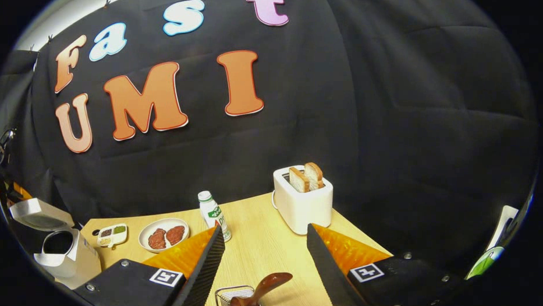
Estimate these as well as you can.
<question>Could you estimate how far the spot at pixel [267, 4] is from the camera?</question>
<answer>Roughly 24.9 inches</answer>
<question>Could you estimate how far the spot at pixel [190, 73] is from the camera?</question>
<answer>Roughly 25.2 inches</answer>
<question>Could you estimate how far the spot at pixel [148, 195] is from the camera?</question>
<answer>Roughly 28.1 inches</answer>
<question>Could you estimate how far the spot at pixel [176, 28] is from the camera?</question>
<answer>Roughly 21.8 inches</answer>
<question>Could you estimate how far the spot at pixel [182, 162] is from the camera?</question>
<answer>Roughly 28.6 inches</answer>
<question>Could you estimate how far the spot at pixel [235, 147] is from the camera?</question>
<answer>Roughly 30.8 inches</answer>
